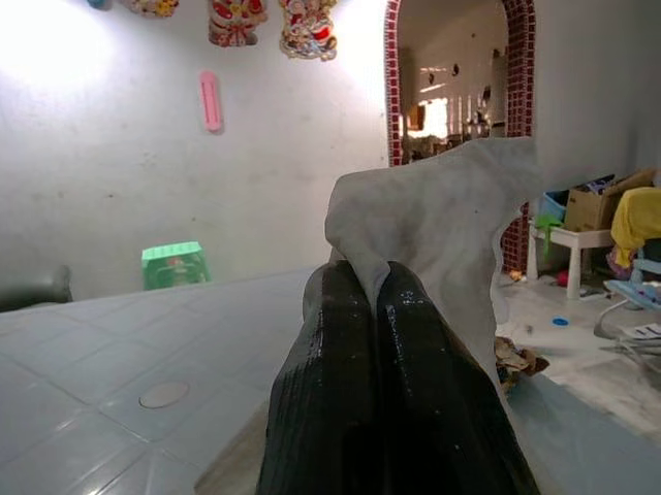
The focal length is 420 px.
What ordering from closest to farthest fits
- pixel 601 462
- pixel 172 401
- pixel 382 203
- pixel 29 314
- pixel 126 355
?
pixel 382 203 → pixel 601 462 → pixel 172 401 → pixel 126 355 → pixel 29 314

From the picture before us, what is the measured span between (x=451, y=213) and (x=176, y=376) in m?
0.456

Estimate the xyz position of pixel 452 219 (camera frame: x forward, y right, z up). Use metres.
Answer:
(0.122, 0.035, 0.008)

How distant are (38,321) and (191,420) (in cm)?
56.1

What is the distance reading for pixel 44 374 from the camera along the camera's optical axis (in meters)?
0.526

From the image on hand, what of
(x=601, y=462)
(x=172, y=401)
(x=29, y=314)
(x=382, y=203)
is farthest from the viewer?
(x=29, y=314)

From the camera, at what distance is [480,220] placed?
0.124 m

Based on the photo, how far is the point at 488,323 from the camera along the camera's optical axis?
0.121 m

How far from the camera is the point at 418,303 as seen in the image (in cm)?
7.2

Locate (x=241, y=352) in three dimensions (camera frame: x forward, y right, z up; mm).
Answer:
(534, -116, -133)

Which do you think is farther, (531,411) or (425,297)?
(531,411)

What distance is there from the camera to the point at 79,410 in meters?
0.440

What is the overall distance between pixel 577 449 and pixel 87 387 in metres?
0.502

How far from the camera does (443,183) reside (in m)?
0.124

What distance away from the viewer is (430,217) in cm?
12.0

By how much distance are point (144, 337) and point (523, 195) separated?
607mm

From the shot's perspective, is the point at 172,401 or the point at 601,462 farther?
the point at 172,401

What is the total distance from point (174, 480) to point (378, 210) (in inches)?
12.80

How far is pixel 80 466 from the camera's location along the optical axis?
35.8cm

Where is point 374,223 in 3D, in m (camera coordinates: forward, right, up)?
(0.109, 0.011, 0.006)

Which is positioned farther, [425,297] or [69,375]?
[69,375]

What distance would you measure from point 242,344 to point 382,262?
1.637ft

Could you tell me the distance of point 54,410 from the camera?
44.4 cm
